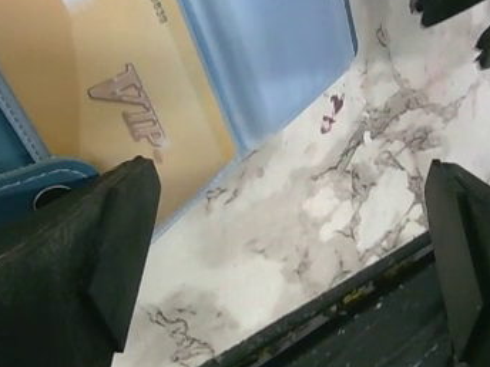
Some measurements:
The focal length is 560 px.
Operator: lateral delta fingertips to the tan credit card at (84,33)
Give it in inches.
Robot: About 2 in to the left, I think.
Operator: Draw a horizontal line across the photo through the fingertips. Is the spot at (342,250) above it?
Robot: No.
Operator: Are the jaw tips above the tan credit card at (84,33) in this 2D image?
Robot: No.
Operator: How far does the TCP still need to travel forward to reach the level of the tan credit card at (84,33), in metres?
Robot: Roughly 0.03 m ahead of the tips.
